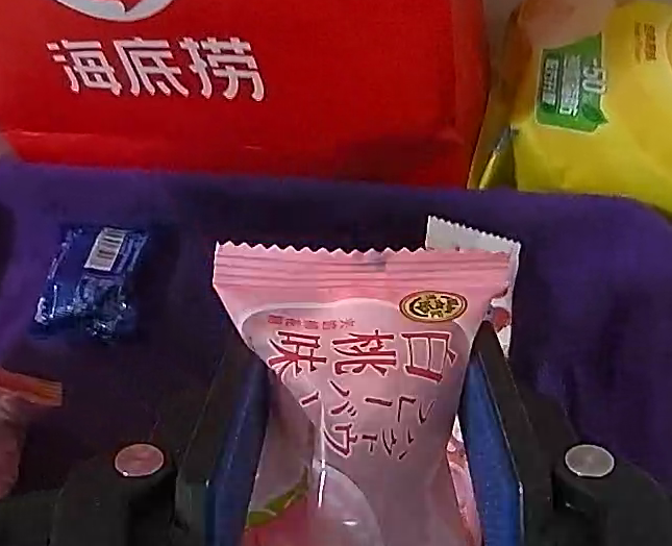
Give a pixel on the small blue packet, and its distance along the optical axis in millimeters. column 92, row 281, 261 mm
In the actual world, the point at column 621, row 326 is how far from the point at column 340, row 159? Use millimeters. 117
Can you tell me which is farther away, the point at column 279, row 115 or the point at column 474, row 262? point at column 279, row 115
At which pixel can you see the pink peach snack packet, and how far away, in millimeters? column 363, row 438, 97 mm
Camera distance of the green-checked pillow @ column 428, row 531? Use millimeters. not visible
